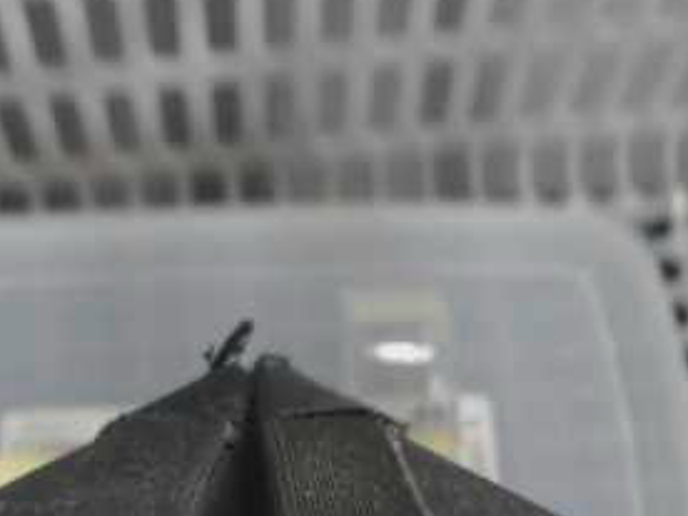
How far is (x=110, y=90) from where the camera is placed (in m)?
0.449

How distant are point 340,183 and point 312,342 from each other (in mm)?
116

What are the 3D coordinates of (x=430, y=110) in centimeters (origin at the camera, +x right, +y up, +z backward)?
(2.5, 4.3, -47.2)

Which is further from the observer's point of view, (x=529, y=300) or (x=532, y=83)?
(x=532, y=83)

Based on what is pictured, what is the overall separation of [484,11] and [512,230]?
0.074 metres

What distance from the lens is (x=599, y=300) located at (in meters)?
0.387

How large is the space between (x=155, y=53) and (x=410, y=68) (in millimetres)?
73

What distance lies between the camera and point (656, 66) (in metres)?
0.467

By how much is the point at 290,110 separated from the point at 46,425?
13.9cm

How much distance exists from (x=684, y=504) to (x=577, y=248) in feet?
0.229

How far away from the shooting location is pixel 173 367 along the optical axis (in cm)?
37.6

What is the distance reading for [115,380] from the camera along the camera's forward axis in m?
0.375

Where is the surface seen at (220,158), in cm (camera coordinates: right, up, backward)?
(-3.7, 3.0, -47.9)

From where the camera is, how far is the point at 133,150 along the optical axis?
474 mm

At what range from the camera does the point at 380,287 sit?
15.28 inches

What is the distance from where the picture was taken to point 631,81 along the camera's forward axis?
1.547 ft

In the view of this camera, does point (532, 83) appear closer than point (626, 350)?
No

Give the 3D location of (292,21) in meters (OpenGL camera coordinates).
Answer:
(-0.014, 0.064, -0.434)

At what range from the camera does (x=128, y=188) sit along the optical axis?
0.483 meters
